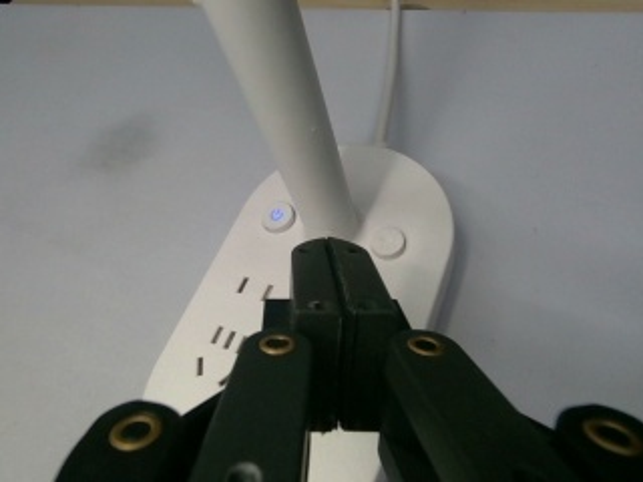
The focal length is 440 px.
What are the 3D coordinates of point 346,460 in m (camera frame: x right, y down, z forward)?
(0.008, 0.072, 0.144)

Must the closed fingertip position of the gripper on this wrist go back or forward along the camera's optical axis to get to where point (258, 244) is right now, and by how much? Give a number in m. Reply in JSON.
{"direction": "forward", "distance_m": 0.085}

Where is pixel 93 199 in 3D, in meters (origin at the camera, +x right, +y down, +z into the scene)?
(-0.155, -0.028, 0.283)

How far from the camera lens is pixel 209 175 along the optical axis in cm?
26.9

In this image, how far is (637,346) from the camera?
17.6cm

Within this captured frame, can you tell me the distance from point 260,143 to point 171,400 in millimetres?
165

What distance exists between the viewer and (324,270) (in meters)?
0.091

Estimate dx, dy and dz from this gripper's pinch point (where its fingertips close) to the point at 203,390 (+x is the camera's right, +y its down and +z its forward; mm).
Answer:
(-44, 52, 55)

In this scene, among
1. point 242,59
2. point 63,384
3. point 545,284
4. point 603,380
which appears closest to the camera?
point 242,59

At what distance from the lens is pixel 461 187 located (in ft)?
0.751

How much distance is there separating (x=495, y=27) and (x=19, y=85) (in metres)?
0.413

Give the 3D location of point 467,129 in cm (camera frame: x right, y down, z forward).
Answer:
(7.9, -6.1, 24.6)

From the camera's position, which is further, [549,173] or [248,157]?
[248,157]

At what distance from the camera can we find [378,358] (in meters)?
0.077

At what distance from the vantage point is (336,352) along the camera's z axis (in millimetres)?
76

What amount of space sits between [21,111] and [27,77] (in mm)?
53

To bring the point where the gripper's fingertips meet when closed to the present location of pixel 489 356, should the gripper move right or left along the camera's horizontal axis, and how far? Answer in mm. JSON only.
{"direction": "right", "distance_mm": 70}

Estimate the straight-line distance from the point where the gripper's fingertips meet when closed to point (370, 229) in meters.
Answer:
0.081

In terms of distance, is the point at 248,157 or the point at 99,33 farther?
the point at 99,33

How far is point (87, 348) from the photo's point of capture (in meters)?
0.224

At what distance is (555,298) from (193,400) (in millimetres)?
154

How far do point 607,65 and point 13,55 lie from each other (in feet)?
1.705

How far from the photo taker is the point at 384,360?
0.075m

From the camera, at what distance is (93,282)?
24.6cm

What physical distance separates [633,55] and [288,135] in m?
0.221

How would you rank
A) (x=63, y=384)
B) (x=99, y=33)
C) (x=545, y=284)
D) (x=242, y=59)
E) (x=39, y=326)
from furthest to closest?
(x=99, y=33), (x=39, y=326), (x=63, y=384), (x=545, y=284), (x=242, y=59)

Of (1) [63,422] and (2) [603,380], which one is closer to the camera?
(2) [603,380]
